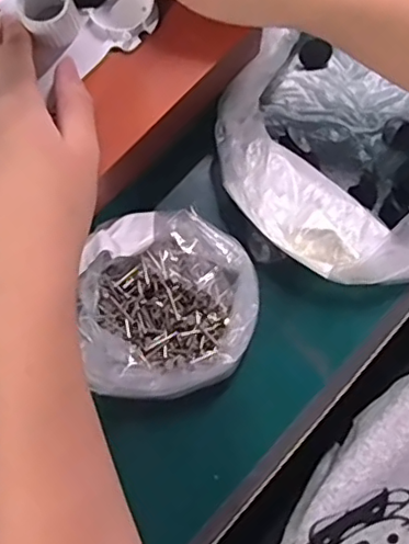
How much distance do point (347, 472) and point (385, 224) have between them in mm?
132

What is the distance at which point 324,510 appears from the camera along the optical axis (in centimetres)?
31.7

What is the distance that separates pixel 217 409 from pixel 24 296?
14.2 centimetres

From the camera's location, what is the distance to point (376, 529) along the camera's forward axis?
0.270 m

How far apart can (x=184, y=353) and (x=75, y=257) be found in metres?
0.097

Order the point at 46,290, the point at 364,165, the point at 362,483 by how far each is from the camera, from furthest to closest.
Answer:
1. the point at 364,165
2. the point at 362,483
3. the point at 46,290

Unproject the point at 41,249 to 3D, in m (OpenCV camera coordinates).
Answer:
(-0.070, -0.010, 0.266)

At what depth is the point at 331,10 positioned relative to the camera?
0.285 meters

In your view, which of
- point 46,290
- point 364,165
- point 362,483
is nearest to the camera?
point 46,290

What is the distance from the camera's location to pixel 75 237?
27.7cm

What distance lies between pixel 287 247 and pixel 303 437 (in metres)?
0.105

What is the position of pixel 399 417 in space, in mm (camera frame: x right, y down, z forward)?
(109, 80, 362)

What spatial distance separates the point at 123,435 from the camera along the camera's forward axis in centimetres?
35.0

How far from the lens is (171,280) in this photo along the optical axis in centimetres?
34.9

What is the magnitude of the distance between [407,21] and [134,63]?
0.134 metres

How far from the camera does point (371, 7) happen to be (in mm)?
282

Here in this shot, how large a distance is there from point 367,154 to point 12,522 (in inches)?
10.75

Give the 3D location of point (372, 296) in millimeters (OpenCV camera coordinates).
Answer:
(96, 14, 366)

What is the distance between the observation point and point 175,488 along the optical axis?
0.349 m

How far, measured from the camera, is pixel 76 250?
278mm

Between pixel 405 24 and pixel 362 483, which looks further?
pixel 362 483

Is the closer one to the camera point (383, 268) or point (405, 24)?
point (405, 24)

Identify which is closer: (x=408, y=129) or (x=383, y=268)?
(x=383, y=268)
